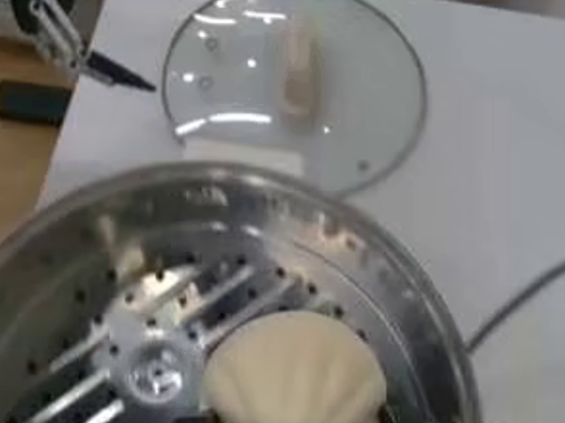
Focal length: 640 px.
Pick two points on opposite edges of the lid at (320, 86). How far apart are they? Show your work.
Real size ~ 27.9 cm
Endpoints: (170, 49), (424, 112)
Size in pixels = sqrt((424 - 170)**2 + (112 - 49)**2) = 262 px
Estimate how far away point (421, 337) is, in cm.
36.5
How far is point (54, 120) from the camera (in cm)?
153.2
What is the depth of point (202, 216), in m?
0.421
